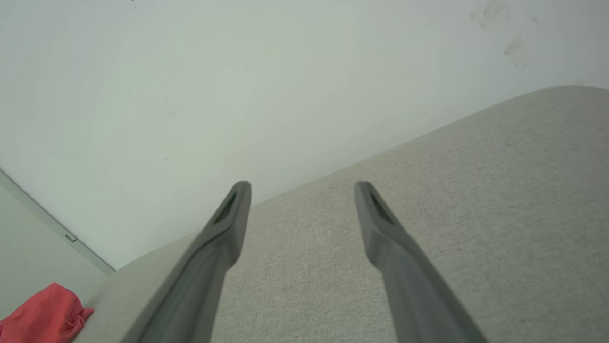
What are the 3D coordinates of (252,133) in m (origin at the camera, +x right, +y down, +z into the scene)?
(-0.133, -0.097, 0.663)

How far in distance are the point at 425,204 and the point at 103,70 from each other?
0.772 meters

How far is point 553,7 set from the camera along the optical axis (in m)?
0.488

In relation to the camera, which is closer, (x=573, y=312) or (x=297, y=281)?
(x=573, y=312)

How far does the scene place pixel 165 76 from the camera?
0.615 metres

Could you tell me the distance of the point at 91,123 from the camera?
68.7 cm

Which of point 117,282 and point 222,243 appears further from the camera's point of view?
point 117,282

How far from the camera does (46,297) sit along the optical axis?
48.1 cm

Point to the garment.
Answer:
(34, 328)

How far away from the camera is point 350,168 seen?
1.580ft

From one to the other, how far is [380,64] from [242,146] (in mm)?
387

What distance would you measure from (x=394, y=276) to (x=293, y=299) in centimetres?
23.4

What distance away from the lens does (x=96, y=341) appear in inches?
15.71

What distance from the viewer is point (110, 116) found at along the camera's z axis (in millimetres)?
675

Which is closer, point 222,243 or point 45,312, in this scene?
point 222,243

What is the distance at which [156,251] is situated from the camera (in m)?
0.620

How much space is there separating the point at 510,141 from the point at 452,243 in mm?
183

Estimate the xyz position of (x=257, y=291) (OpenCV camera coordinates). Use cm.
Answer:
(-5.8, 14.7, 31.2)
